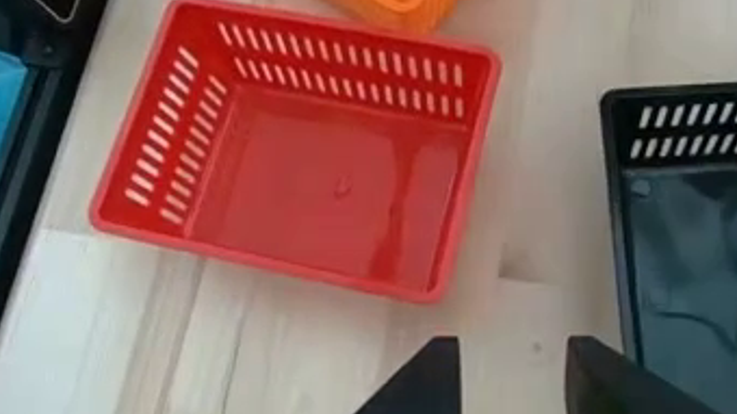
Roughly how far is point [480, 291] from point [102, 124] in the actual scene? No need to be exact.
22 centimeters
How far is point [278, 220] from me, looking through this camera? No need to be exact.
35 centimeters
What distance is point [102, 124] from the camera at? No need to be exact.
39 centimeters
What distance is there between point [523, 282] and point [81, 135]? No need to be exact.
24 centimeters
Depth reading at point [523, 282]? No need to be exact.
32 centimeters
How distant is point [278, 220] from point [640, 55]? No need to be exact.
20 centimeters
